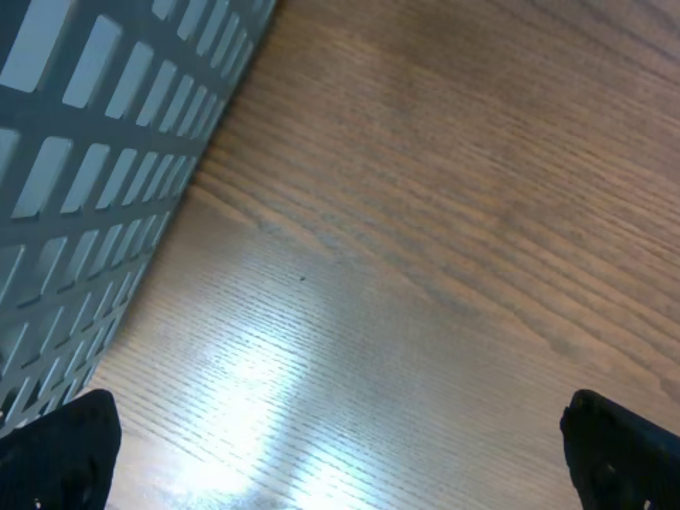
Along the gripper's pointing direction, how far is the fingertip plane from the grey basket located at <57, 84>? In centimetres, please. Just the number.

6.0

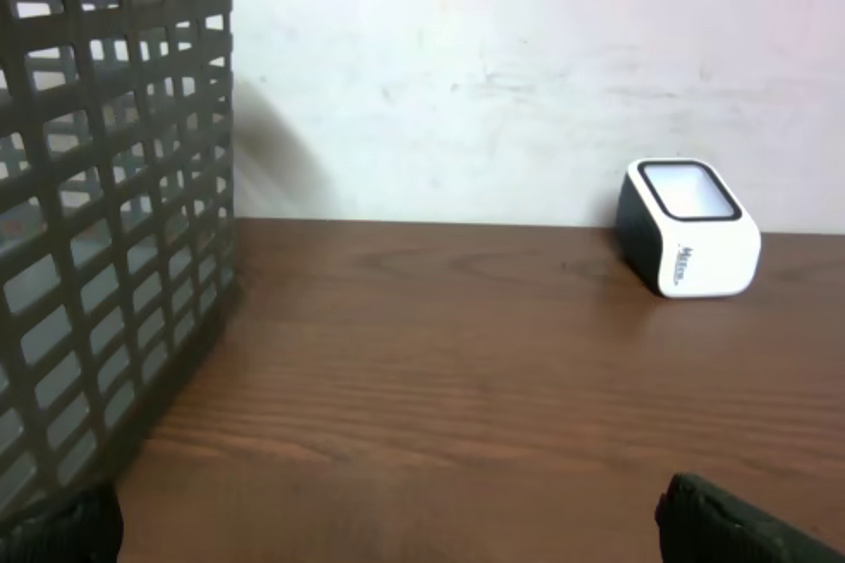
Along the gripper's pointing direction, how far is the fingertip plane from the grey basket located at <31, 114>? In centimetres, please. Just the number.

13.2

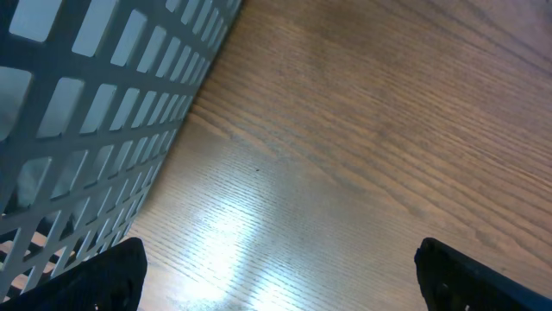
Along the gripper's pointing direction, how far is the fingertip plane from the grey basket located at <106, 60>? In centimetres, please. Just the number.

5.9

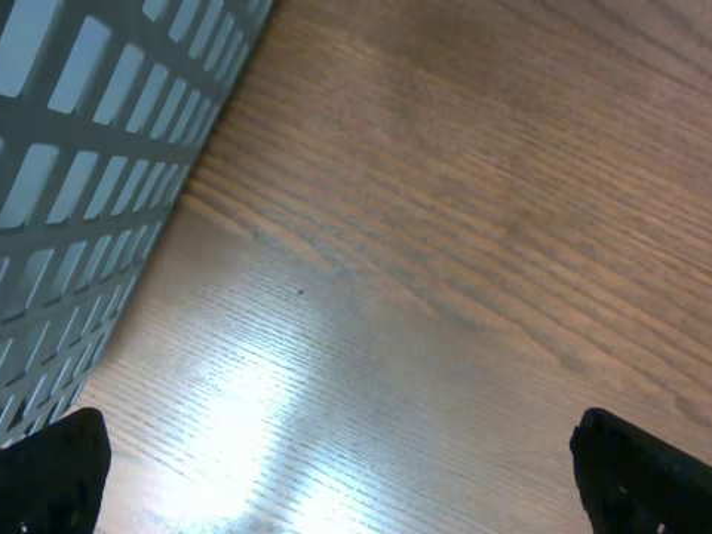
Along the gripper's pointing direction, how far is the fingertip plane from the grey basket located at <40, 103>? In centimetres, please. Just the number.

6.0

